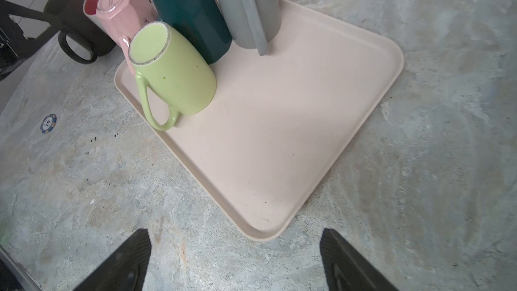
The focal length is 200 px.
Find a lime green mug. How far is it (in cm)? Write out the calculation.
Location: (173, 70)
Opposite edges: (138, 87), (199, 53)
Apparent size = √((199 - 138)² + (87 - 53)²) = 70 px
Actual size ≈ 8.4 cm
Distance = focal length × actual size / apparent size = 200 × 8.4 / 70 = 24.0 cm
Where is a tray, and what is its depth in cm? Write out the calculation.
Location: (258, 147)
Opposite edges: (207, 192), (356, 26)
Apparent size = √((356 - 207)² + (192 - 26)²) = 223 px
Actual size ≈ 27.3 cm
Distance = focal length × actual size / apparent size = 200 × 27.3 / 223 = 24.5 cm
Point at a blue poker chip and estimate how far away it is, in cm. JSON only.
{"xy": [48, 124], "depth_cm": 41.7}
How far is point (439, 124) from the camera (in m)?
0.205
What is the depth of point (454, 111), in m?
0.205
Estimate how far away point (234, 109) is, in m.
0.285
